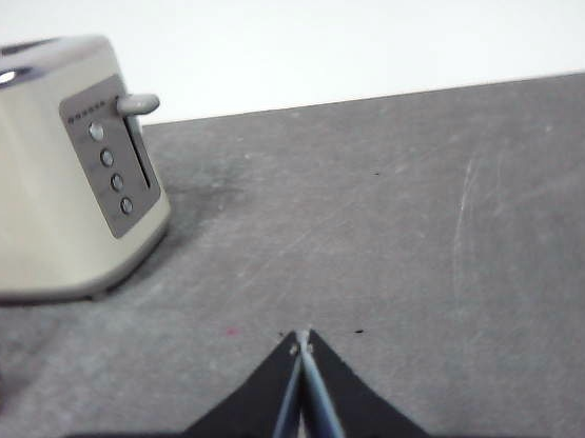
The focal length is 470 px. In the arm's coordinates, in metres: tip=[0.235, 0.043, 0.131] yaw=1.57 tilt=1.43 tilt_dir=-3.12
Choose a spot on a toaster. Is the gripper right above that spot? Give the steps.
Toaster: at (31, 201)
Going straight down, the gripper lands: below the picture
Gap right in the picture ≈ -0.195 m
Gap up in the picture ≈ 0.215 m
Picture right, in the arm's axes = (cos(yaw), sin(yaw)) = (cos(1.57), sin(1.57)) = (0.001, 1.000)
Picture up, in the arm's axes = (-sin(yaw), cos(yaw)) = (-1.000, 0.001)
Move = gap right × picture right + gap up × picture up = -0.195 × (0.001, 1.000) + 0.215 × (-1.000, 0.001) = (-0.215, -0.195) m
New position = tip + move = (0.235, 0.043) + (-0.215, -0.195) = (0.020, -0.152) m
Length of the move = √((-0.215)² + (-0.195)²) = 0.290 m
Lined up (within 0.02 m)? 0.290 ≥ 0.02, so no
